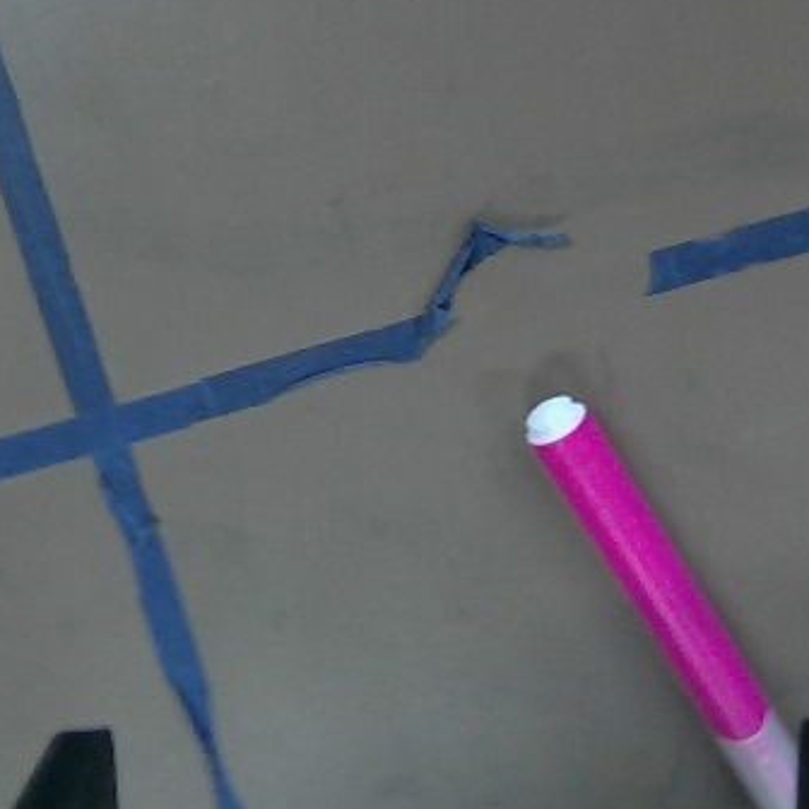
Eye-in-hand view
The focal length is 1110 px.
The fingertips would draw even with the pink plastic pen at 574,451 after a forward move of 10.3 cm.
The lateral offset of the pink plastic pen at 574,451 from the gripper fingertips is 3.6 cm to the right.
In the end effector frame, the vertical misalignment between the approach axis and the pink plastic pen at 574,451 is 2.5 cm up.
